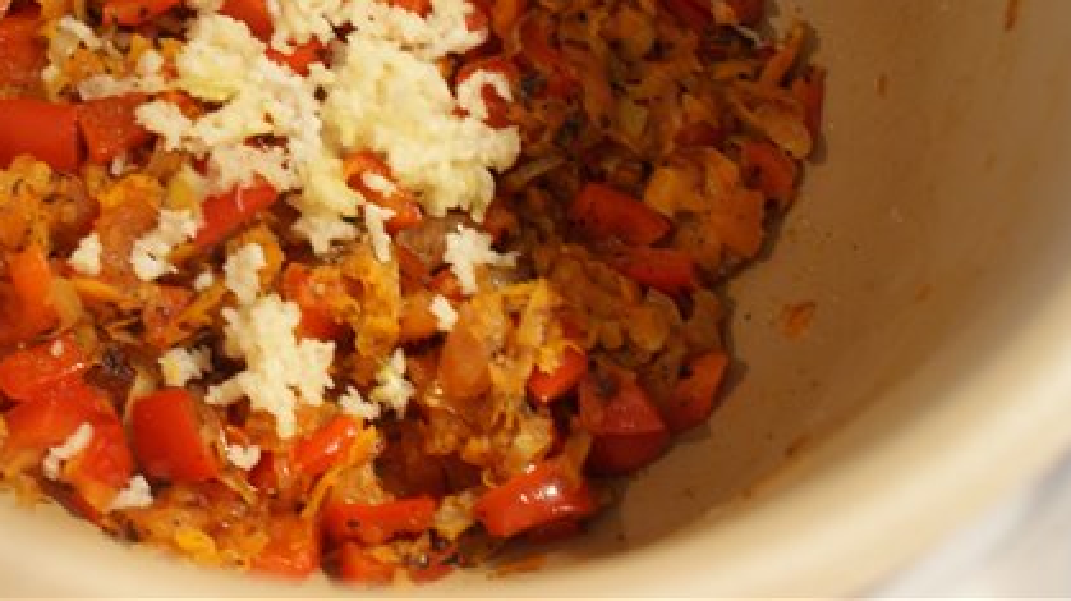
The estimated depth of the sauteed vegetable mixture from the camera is 15.9 inches.
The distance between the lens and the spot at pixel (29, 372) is 15.1 inches.
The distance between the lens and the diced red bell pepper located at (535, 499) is 14.8 inches.
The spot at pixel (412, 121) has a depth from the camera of 15.8 inches.
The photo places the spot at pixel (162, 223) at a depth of 15.6 inches.
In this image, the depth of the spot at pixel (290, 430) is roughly 15.0 inches.
